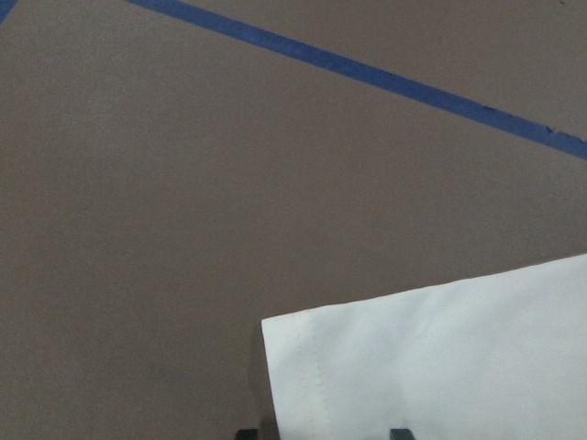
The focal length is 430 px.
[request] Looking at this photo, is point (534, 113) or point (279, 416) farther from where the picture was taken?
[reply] point (534, 113)
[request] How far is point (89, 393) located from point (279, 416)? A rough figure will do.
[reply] 71 mm
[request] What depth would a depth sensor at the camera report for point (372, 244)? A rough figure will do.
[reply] 177 mm
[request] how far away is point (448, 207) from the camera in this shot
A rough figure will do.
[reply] 183 mm
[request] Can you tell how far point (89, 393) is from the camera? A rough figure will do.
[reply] 158 mm
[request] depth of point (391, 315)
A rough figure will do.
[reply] 168 mm
